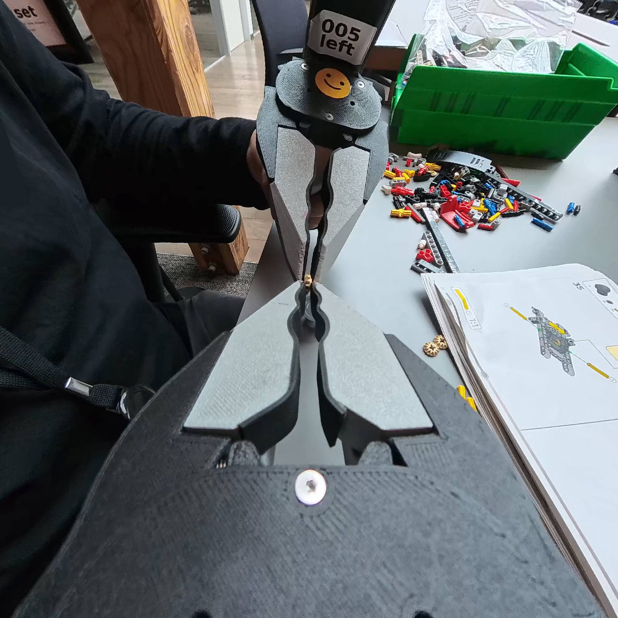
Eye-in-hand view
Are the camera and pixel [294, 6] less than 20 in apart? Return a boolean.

False

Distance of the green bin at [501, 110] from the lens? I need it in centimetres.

About 37.9 cm.

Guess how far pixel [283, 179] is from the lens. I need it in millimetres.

About 157 mm.

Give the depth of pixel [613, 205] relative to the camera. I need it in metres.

About 0.347 m.

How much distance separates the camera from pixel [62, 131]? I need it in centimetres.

About 26.1 cm.

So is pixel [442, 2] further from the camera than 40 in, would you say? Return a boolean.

False

